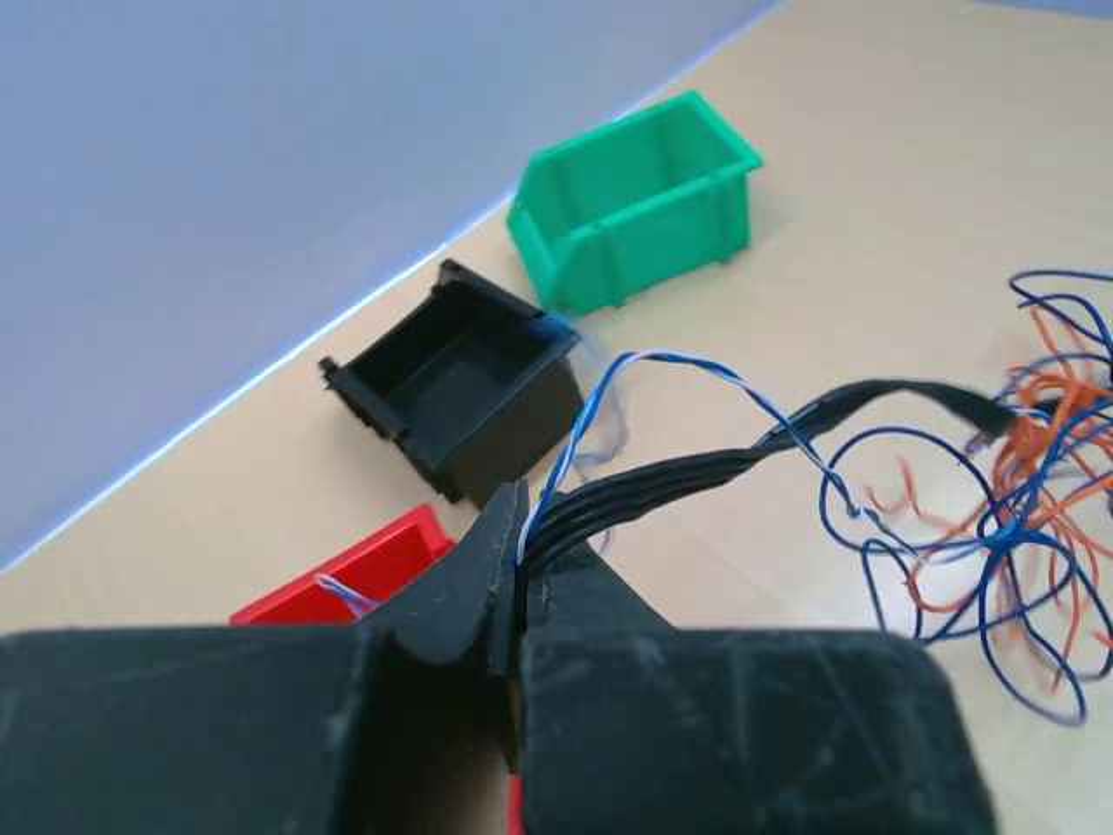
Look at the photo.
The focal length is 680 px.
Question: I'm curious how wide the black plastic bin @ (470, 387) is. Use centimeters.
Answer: I'd estimate 12.0 cm.

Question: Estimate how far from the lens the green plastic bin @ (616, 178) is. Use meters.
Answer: 0.559 m from the camera.

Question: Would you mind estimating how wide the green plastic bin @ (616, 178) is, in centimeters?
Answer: Approximately 13.1 cm.

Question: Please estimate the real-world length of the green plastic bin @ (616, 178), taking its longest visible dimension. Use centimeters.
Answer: My estimate is 18.8 cm.

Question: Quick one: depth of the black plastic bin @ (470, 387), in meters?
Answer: Approximately 0.508 m.

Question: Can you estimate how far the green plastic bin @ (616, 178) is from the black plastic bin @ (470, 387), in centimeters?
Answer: About 21.5 cm.

